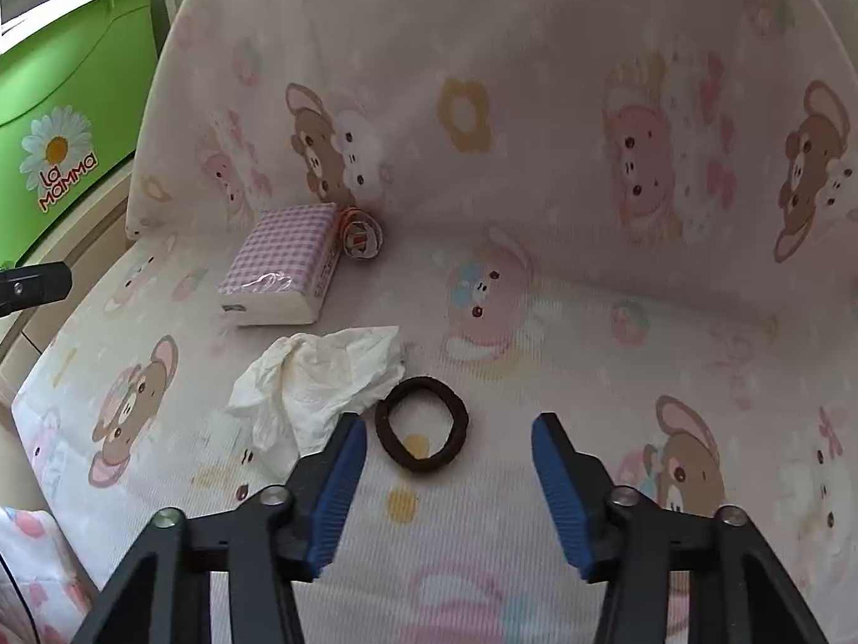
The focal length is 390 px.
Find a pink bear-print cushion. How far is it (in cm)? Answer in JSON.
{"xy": [576, 338], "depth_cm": 17.2}
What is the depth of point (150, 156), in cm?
21.3
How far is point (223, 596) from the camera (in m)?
0.10
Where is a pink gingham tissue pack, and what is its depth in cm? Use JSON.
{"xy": [284, 266], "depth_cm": 17.4}
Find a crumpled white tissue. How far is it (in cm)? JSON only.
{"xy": [318, 385], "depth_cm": 14.6}
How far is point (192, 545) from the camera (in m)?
0.06
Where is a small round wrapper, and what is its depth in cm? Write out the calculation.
Position in the image: (359, 231)
Opposite edges: (357, 208), (363, 260)
Size in the image = sqrt((363 - 357)^2 + (260 - 208)^2) = 52 px
Actual size: about 3.0 cm
Distance = focal length * actual size / size in the image = 390 * 3.0 / 52 = 22.5 cm
